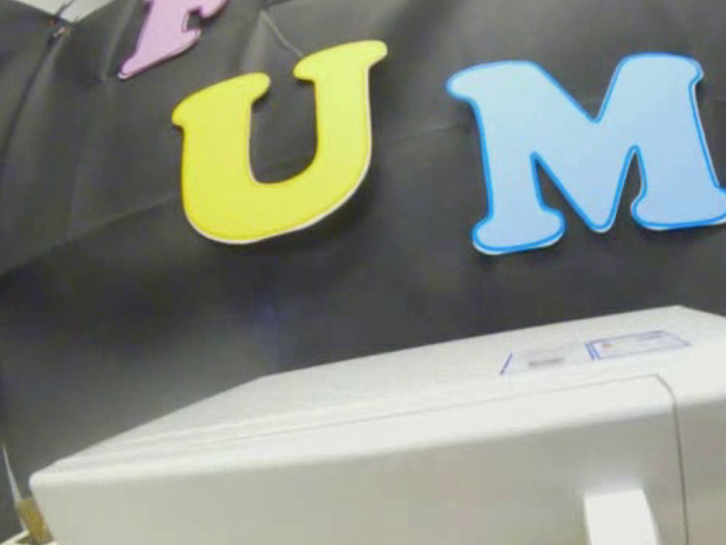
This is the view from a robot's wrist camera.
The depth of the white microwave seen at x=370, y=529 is 0.162 metres.
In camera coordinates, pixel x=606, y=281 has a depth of 0.590 metres.
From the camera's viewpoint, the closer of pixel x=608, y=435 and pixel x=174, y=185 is pixel x=608, y=435.
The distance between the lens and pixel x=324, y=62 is 0.767 metres.
